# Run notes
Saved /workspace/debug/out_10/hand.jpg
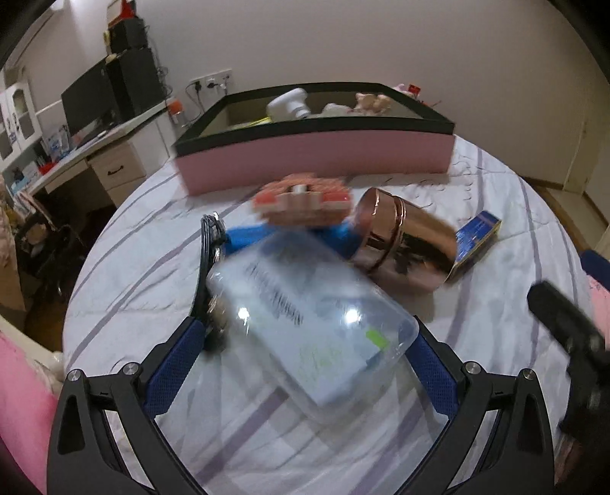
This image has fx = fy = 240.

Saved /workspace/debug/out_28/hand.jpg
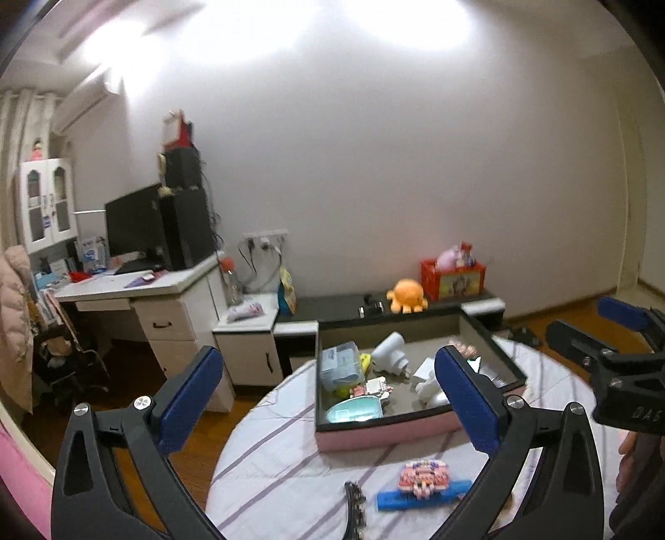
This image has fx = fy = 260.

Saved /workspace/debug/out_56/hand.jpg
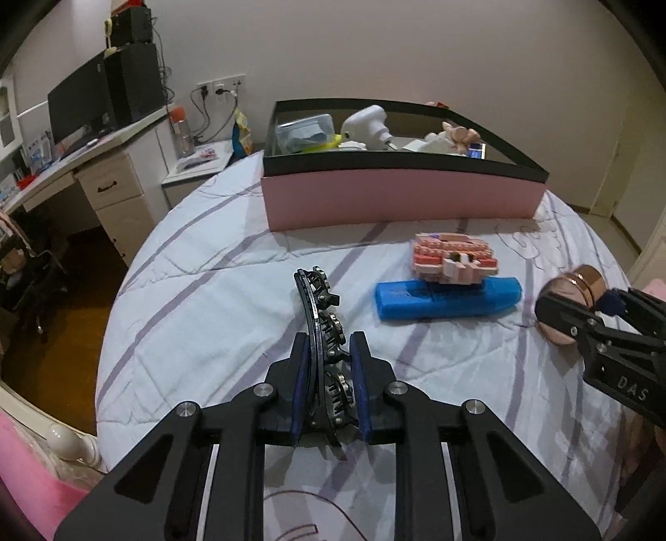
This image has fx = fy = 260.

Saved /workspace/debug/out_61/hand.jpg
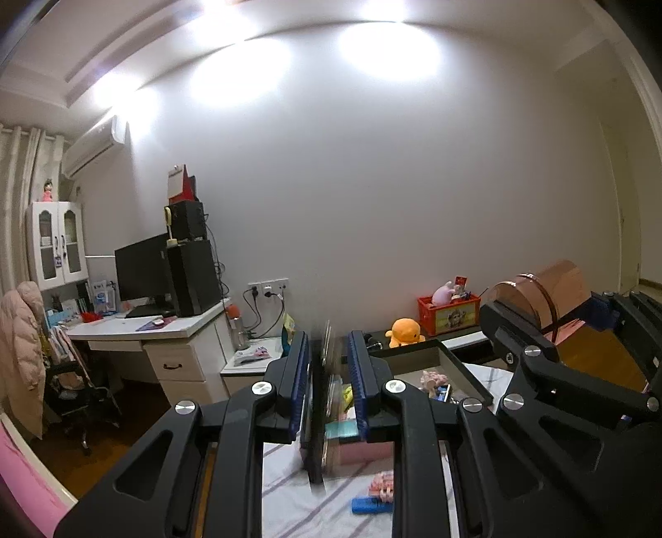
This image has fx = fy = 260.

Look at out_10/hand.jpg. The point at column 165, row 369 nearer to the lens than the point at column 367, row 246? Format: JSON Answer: {"estimate": true}
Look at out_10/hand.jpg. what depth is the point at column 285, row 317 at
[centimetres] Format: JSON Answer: {"estimate_cm": 8.7}
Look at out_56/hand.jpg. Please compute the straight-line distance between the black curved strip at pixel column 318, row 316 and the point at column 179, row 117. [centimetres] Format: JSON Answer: {"estimate_cm": 124.4}
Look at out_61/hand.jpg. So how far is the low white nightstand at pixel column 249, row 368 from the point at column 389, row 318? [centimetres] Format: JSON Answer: {"estimate_cm": 82.6}
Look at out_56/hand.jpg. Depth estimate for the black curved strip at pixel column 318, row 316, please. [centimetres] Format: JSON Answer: {"estimate_cm": 12.3}
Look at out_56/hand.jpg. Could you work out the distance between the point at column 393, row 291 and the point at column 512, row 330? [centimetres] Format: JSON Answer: {"estimate_cm": 8.3}
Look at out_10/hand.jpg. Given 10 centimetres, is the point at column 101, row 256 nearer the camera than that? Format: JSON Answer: {"estimate": false}
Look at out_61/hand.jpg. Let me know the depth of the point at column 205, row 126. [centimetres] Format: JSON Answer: {"estimate_cm": 130.0}
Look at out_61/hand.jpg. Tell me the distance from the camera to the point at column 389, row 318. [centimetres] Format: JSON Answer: {"estimate_cm": 143.9}
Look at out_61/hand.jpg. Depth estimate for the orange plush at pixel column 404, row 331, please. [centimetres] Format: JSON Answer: {"estimate_cm": 115.3}
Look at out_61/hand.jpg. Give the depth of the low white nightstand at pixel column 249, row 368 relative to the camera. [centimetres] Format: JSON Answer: {"estimate_cm": 113.8}
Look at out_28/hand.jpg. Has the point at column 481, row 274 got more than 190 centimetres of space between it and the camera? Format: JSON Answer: {"estimate": false}
